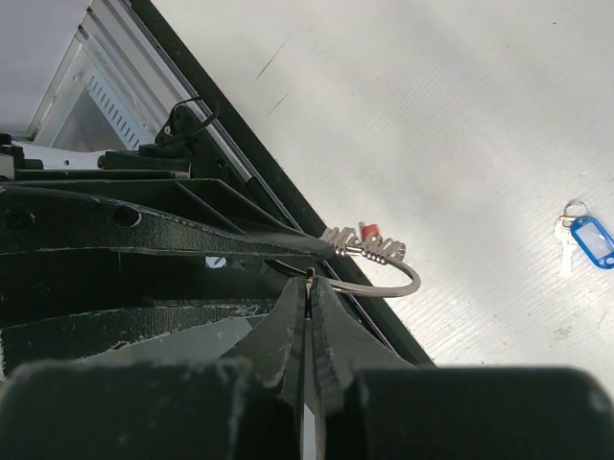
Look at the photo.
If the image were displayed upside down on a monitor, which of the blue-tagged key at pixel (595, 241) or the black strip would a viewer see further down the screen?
the blue-tagged key
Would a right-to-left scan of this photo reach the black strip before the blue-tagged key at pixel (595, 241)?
no
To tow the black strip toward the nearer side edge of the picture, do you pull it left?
no
